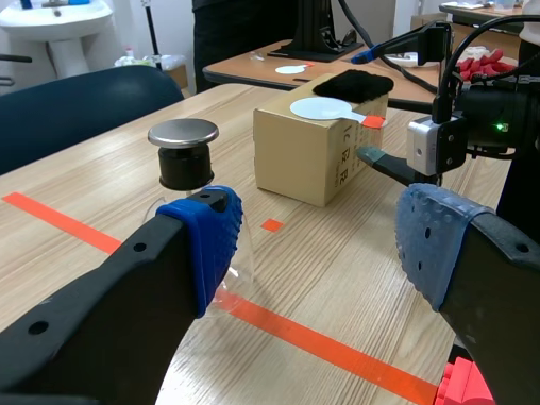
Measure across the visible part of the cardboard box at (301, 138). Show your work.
True size: about 13.4 cm
Opposite edges: (269, 103), (344, 185)
Apparent size = sqrt((344 - 269)^2 + (185 - 103)^2) = 111 px
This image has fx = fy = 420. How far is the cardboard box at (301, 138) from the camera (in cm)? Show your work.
Depth = focal length * true size / apparent size = 420 * 13.4 / 111 = 50.7 cm
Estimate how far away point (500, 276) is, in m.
0.092
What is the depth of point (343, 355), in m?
0.312
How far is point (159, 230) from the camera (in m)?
0.105
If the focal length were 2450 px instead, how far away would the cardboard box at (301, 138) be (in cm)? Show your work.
Depth = focal length * true size / apparent size = 2450 * 13.4 / 111 = 295.8 cm
